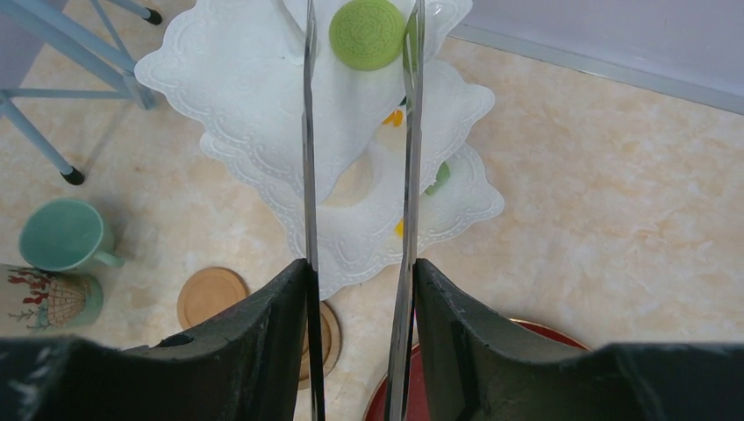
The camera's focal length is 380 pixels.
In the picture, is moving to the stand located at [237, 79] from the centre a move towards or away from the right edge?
away from
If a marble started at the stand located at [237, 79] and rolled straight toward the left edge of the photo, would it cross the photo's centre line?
no
